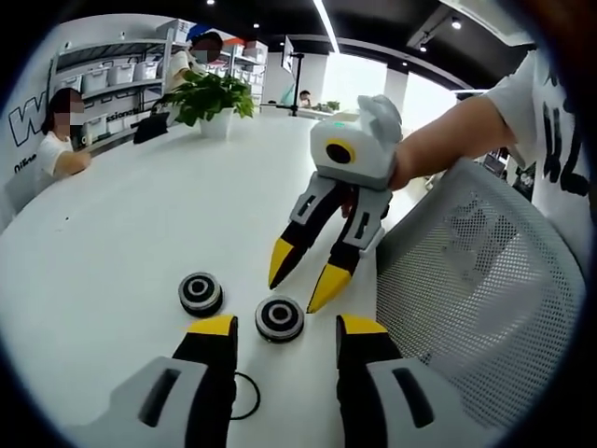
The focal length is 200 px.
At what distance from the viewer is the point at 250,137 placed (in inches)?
28.37

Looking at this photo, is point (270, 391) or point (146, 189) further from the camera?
point (146, 189)

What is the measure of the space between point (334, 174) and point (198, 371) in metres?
0.185

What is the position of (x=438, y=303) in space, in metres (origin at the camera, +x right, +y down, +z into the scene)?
(0.148, 0.079, 0.153)

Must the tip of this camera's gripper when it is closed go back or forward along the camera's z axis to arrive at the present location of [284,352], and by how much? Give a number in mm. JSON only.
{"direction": "forward", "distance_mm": 28}

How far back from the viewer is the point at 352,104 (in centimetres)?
412.4

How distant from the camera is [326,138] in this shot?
14.8 cm

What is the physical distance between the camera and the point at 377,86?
3707mm

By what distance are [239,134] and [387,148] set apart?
76.8 centimetres

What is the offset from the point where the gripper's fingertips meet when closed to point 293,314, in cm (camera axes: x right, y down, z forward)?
(-0.5, 1.5, 4.1)

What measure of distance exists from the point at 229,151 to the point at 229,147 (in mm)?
43

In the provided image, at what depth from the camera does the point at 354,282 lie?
21.6 cm

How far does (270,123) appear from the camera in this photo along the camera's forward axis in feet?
3.542

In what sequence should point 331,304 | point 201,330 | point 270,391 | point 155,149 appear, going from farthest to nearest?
1. point 155,149
2. point 331,304
3. point 270,391
4. point 201,330

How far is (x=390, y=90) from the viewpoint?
366.0 centimetres

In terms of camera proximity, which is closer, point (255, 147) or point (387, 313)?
point (387, 313)

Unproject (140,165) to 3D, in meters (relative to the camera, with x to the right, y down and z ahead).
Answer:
(-0.472, -0.188, 0.441)

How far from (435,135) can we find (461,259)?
6.43 inches

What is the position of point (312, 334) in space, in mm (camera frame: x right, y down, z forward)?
(15, 97, 161)

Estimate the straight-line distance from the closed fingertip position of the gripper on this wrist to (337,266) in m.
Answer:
0.060

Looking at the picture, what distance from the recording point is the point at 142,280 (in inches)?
6.69

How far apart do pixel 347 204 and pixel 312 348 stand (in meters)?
0.162

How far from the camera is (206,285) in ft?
0.531

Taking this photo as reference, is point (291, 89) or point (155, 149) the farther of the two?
point (291, 89)

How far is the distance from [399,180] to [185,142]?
762mm

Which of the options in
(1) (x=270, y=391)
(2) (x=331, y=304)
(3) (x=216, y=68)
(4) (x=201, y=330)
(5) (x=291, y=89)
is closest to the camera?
(4) (x=201, y=330)

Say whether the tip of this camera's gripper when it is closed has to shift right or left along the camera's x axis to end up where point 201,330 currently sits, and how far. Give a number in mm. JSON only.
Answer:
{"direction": "left", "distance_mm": 51}
